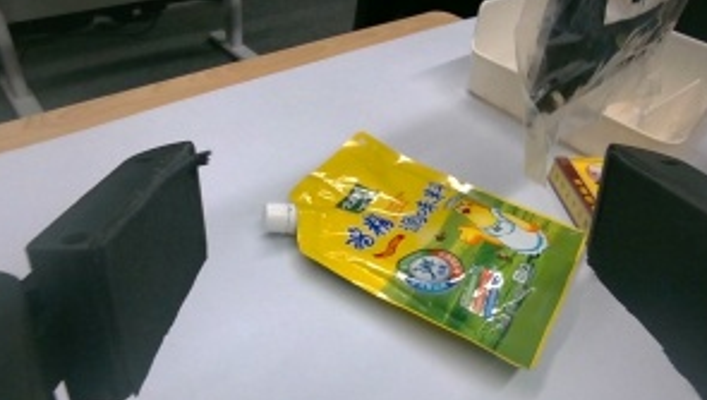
What's the camera depth reading for pixel (281, 15)? The depth is 234.4 centimetres.
What's the camera depth reading for pixel (1, 51)? The depth is 146.9 centimetres.
What's the camera depth reading for pixel (329, 276)? The depth is 34.1 centimetres.
What's the camera depth reading for pixel (394, 322)? The depth is 31.9 centimetres.
What's the camera depth reading for pixel (133, 207)? The depth is 7.7 centimetres.
